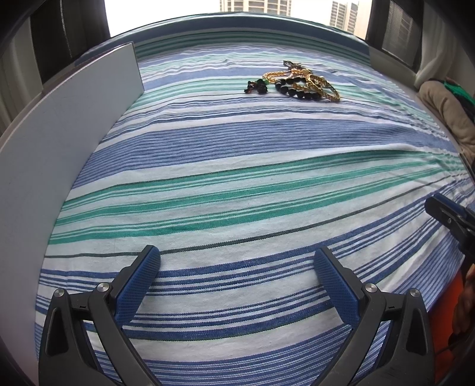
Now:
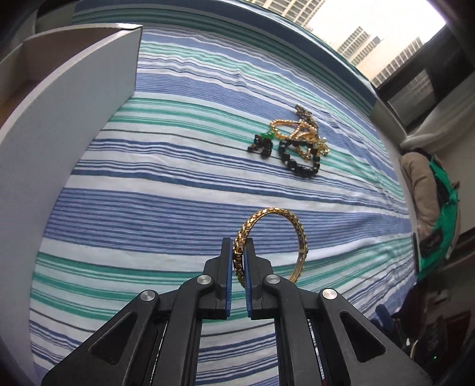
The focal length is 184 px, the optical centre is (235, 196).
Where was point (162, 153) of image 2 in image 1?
[170, 108]
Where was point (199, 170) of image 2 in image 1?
[202, 110]
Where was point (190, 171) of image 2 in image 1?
[195, 112]
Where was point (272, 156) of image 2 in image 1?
[270, 92]
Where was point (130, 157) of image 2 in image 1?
[145, 119]
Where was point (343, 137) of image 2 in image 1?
[344, 77]
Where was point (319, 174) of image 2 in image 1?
[325, 97]
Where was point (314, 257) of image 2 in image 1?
[346, 151]
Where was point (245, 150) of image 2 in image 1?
[243, 93]
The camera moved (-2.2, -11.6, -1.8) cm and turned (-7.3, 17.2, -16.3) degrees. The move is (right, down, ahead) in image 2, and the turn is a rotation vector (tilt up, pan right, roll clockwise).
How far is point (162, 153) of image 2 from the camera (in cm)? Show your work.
Same point in image 1: (170, 108)
Lens distortion: too large to triangulate
Depth ≈ 17.7 cm
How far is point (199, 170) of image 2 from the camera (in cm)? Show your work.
Same point in image 1: (202, 110)
Lens distortion: too large to triangulate
Depth ≈ 18.9 cm
